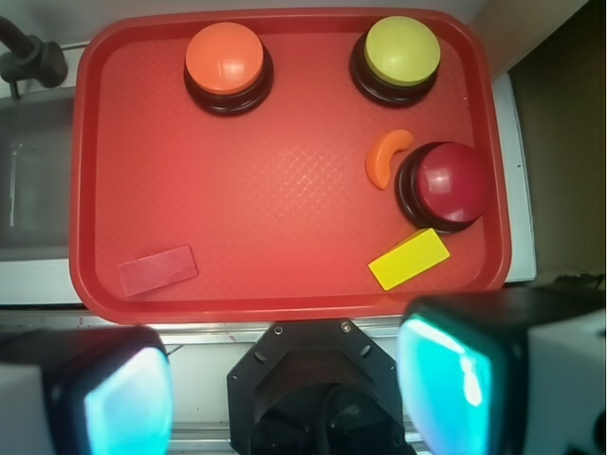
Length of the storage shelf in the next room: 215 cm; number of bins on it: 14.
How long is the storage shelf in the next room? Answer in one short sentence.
The storage shelf is 215 cm long.
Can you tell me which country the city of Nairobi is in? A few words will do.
It's in Kenya
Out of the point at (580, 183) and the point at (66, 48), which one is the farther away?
Probably the point at (66, 48).
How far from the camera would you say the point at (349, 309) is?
28.3cm.
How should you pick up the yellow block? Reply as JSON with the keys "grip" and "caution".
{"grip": "close your fingers on two opposite long sides", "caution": "avoid bumping the button beside it"}
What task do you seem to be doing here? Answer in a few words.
Probably handling or sorting small objects
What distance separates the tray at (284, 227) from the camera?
Depth: 30.4cm.
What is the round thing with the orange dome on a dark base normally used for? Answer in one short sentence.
It looks like a push button, which is normally pressed to set something off, such as a sound or a light.
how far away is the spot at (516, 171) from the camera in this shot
The depth is 32.4cm.
